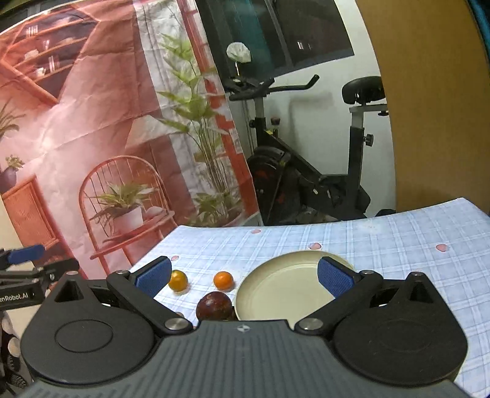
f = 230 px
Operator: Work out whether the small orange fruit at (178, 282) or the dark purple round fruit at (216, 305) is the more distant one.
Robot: small orange fruit
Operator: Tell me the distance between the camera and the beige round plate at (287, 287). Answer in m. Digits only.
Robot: 0.361
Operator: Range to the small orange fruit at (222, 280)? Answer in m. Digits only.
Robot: 0.398
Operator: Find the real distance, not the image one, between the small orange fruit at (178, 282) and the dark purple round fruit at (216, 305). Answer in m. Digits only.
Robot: 0.146
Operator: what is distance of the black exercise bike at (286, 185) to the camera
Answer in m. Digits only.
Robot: 1.274
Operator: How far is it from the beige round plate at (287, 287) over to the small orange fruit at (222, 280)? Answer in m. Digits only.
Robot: 0.117
